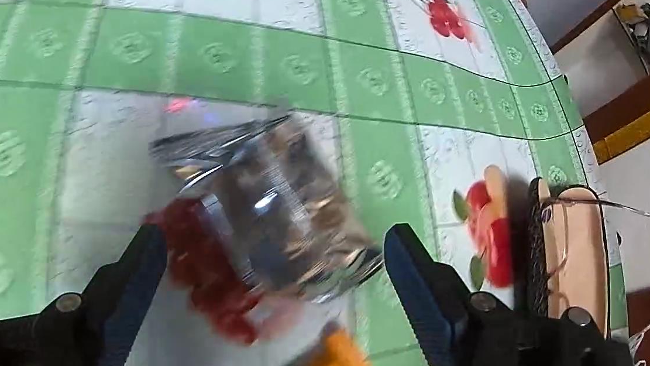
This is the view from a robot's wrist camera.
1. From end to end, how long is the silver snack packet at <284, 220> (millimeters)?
I make the silver snack packet at <284, 220> about 87 millimeters.
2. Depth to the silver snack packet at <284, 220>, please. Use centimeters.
14.1 centimeters from the camera.
